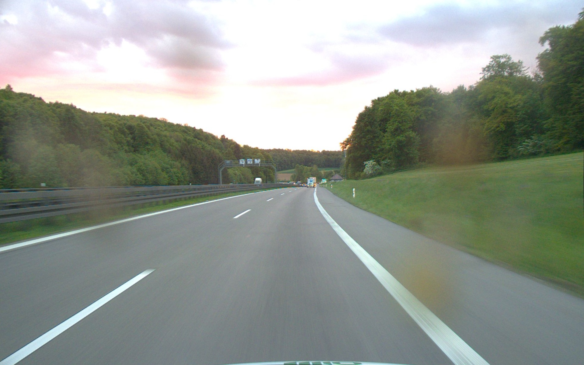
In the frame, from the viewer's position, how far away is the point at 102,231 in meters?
14.7

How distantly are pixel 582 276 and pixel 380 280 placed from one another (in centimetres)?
309

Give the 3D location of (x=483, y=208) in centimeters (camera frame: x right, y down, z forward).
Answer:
(635, 95, 1673)

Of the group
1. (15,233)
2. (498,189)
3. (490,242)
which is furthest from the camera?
(498,189)

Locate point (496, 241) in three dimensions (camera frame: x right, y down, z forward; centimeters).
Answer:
(470, 138, 1153)

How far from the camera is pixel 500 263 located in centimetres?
954

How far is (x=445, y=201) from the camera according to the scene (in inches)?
760

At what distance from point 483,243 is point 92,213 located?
1541 centimetres

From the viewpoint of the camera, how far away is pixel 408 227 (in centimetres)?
1693

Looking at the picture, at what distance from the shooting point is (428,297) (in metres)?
6.65

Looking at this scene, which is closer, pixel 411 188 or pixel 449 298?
pixel 449 298

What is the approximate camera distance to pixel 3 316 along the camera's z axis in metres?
5.59

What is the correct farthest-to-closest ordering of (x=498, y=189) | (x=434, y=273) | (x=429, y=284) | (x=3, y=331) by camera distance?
(x=498, y=189) → (x=434, y=273) → (x=429, y=284) → (x=3, y=331)

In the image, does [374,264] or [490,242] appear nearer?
[374,264]

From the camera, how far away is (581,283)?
7275 mm

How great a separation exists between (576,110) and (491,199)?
2838 inches

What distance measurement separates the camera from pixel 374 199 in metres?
31.1

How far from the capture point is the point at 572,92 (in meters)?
76.8

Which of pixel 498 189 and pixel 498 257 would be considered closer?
pixel 498 257

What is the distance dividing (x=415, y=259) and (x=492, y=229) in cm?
349

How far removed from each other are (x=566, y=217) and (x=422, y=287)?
6789 mm

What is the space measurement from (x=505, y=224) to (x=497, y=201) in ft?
11.1

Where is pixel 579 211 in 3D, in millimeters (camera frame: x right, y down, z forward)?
(6869, 744, 11925)
